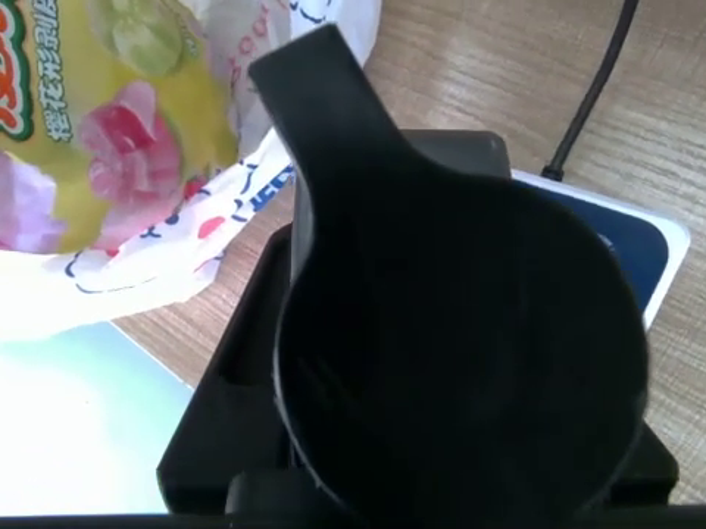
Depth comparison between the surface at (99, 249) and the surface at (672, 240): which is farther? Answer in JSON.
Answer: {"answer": "surface at (99, 249)"}
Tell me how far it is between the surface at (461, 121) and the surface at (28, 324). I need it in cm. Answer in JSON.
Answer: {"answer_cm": 21.7}
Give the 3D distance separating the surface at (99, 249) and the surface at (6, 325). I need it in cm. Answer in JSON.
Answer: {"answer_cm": 5.4}
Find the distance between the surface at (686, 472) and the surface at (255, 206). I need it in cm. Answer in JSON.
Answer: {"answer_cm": 21.5}
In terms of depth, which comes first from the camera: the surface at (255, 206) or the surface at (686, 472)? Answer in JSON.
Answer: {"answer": "surface at (686, 472)"}
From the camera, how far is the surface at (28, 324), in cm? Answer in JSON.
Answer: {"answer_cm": 20.9}
